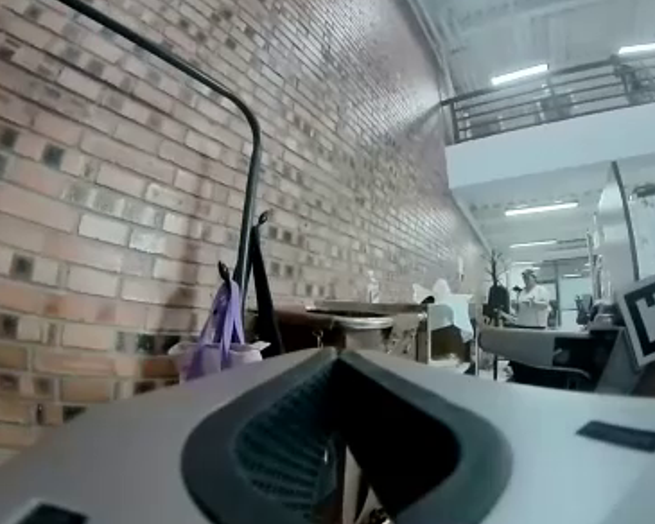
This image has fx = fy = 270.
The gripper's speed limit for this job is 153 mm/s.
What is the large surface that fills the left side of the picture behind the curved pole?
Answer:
It is a brick wall.
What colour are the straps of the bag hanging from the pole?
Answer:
Purple.
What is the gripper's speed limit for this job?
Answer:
153 mm/s.
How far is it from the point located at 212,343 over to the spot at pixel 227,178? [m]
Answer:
0.51
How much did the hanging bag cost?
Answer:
The photo can't show what the bag cost, so I can't tell.
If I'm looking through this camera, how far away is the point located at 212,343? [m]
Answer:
0.53
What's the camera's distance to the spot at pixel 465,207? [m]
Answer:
4.01
